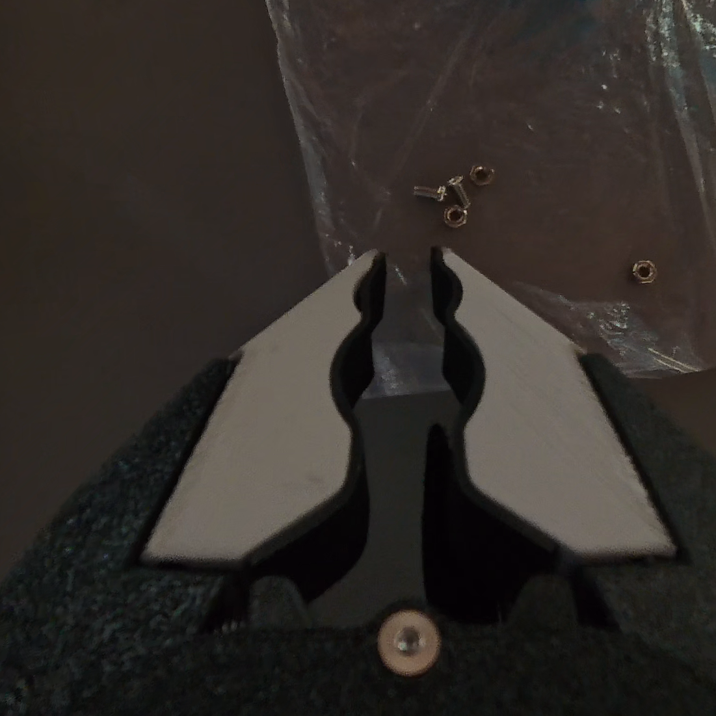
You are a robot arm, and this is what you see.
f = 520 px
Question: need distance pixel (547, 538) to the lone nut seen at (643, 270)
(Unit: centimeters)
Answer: 12.0 cm

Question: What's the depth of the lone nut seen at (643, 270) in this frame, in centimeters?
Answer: 15.2 cm

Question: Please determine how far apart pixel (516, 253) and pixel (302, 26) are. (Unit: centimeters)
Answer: 10.4 cm

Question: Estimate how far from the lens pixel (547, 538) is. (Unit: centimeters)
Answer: 6.5 cm

